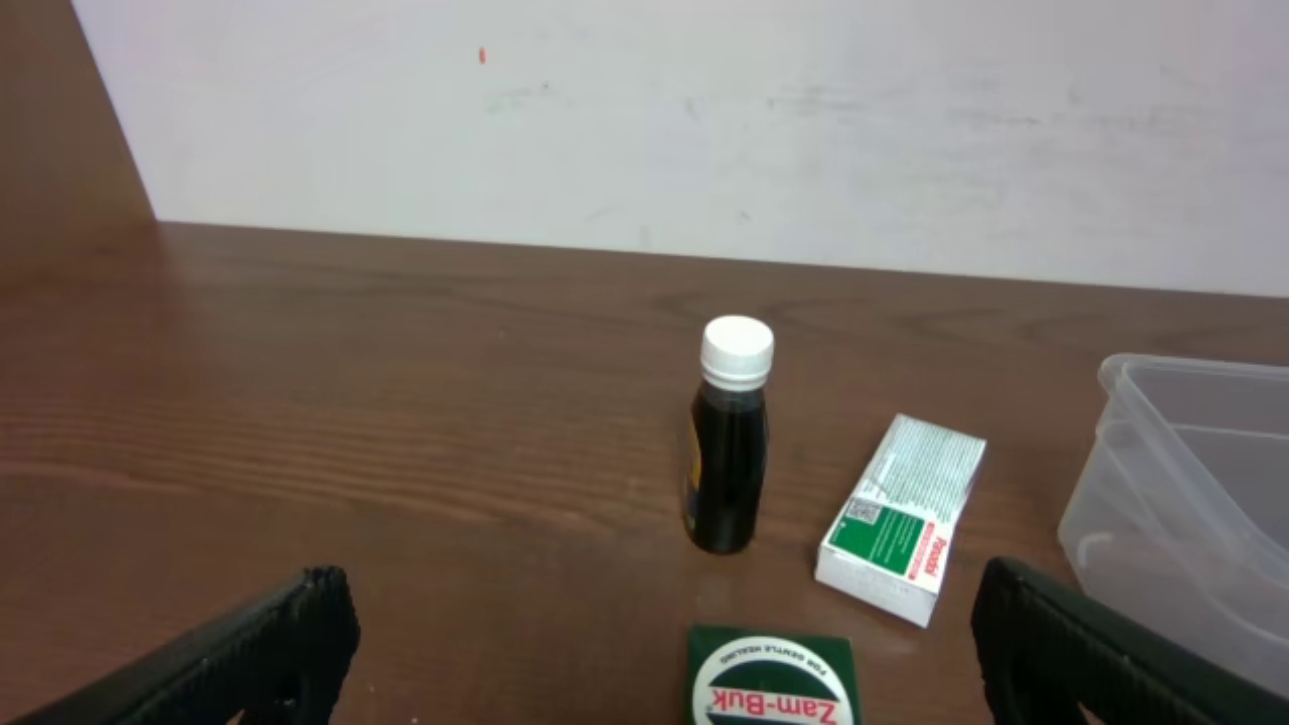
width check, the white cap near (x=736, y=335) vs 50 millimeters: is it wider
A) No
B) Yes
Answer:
A
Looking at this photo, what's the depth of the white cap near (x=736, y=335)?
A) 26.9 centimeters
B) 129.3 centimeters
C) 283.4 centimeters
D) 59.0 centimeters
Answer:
A
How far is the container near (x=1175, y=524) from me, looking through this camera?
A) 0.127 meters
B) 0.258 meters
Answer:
B
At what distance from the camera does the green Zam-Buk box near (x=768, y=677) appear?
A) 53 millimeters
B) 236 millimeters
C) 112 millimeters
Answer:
B
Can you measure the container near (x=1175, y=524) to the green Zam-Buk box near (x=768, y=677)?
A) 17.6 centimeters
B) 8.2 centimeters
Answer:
A
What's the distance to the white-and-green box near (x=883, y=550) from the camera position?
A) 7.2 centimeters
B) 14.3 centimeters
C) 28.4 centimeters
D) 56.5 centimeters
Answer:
C
